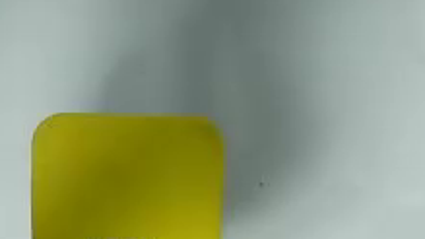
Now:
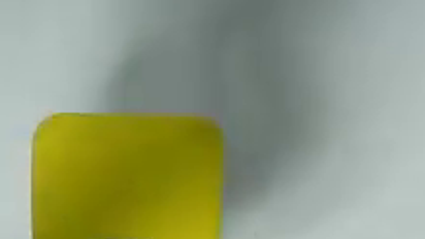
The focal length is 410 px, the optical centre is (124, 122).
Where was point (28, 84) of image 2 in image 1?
[9, 89]
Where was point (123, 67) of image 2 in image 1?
[103, 62]
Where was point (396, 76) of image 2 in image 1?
[385, 46]
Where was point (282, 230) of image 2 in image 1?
[284, 214]
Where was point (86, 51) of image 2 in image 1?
[64, 50]
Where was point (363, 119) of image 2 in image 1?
[356, 92]
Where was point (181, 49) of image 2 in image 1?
[161, 39]
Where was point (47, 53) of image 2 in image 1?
[25, 56]
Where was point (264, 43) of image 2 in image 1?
[246, 24]
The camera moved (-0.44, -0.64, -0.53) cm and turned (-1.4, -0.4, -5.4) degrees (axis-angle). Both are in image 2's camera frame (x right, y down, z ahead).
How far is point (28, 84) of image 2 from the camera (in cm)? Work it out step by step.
In image 1: (9, 89)
Lens distortion: small
Corrected for the turn = (9, 89) rotated by (1.4, 0.4, 5.4) degrees = (16, 68)
Shift in y = 68 - 84 = -16 px
Pixels from centre = 68 - 122 = -54 px
Depth = (focal length * move down - pixels from centre * move ahead) / shift = (410 * (-0.64) - (-54) * (-0.53)) / (-16) = (-262.4 - 28.62) / (-16) = -291.02 / (-16) = 18.2 cm
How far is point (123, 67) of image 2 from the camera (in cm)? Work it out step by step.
In image 1: (103, 62)
Lens distortion: small
Corrected for the turn = (103, 62) rotated by (1.4, 0.4, 5.4) degrees = (112, 50)
Shift in y = 50 - 67 = -17 px
Pixels from centre = 50 - 122 = -72 px
Depth = (focal length * move down - pixels from centre * move ahead) / shift = (410 * (-0.64) - (-72) * (-0.53)) / (-17) = (-262.4 - 38.16) / (-17) = -300.56 / (-17) = 17.7 cm
